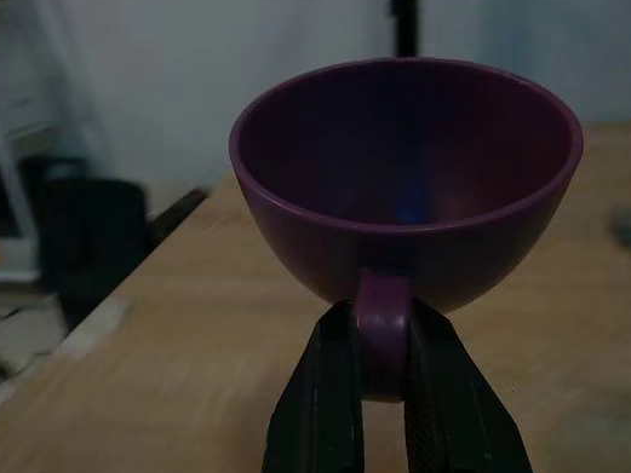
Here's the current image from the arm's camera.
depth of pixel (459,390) 2.9 inches
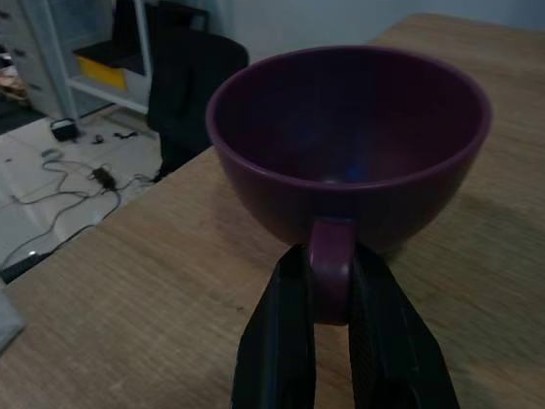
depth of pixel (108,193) 53.9 inches
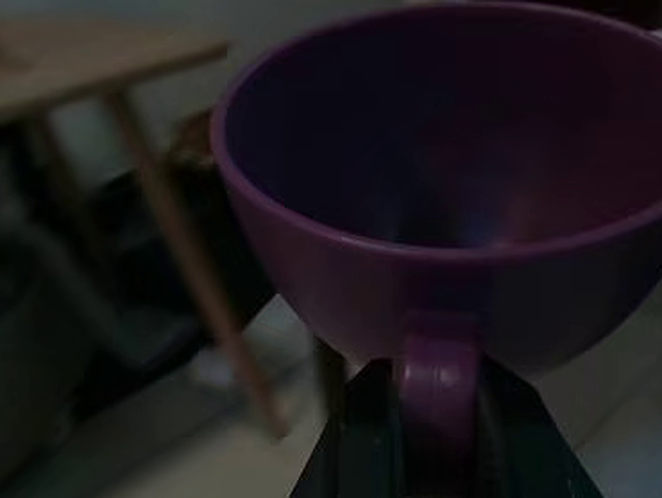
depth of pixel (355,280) 3.9 inches
